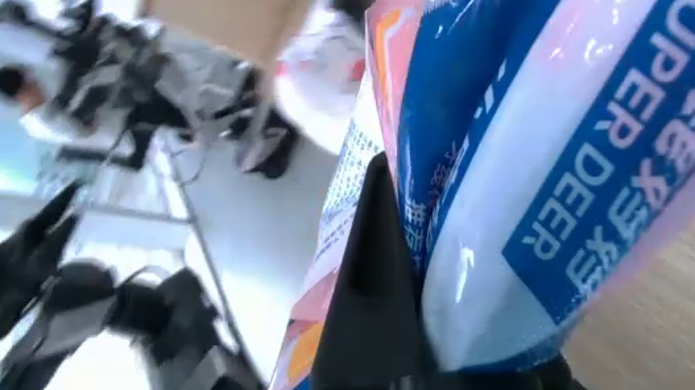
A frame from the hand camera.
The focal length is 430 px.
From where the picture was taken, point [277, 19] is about 37 inches away.
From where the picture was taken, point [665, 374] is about 12 inches away.
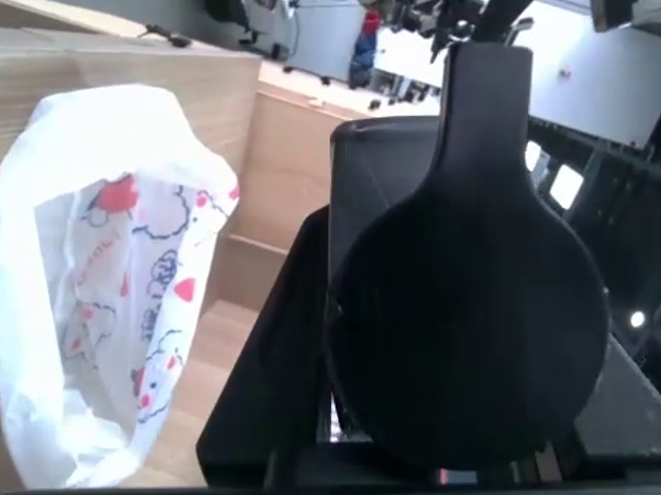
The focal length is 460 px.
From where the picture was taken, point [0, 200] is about 12 inches away.
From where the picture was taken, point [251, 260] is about 35 inches away.
